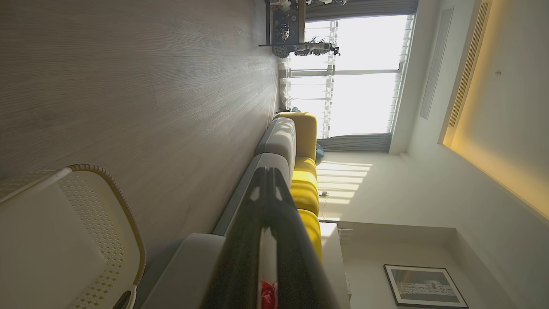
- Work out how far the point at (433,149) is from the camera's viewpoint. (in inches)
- 131.5 inches
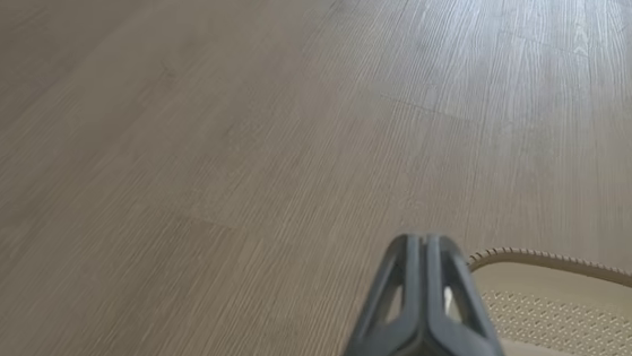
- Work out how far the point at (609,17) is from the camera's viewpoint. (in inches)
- 44.5 inches
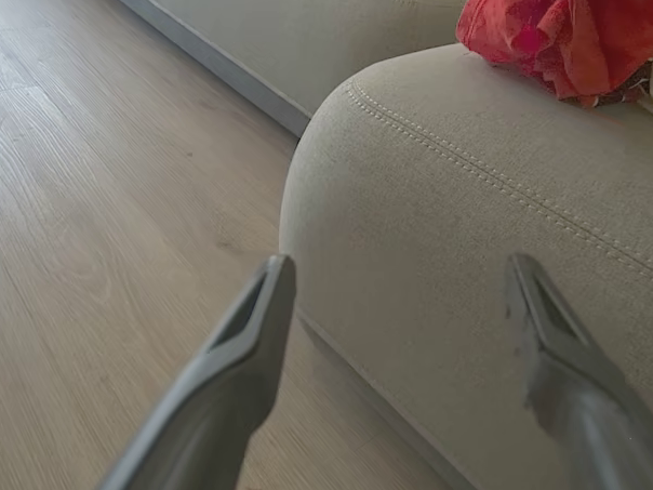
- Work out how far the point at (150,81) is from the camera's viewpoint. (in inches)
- 44.9 inches
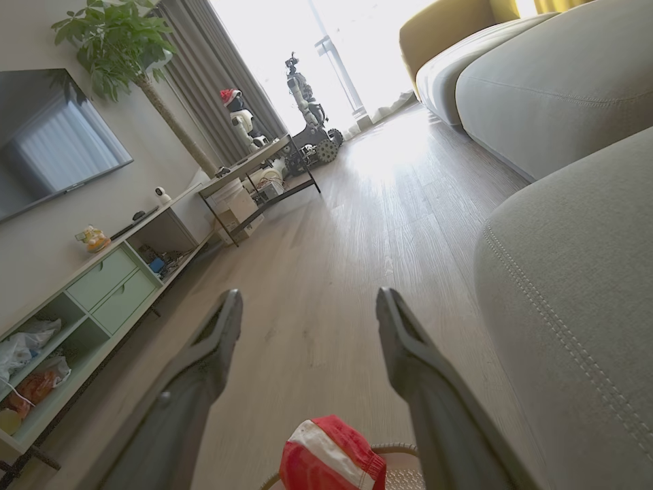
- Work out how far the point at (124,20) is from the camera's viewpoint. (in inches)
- 103.3 inches
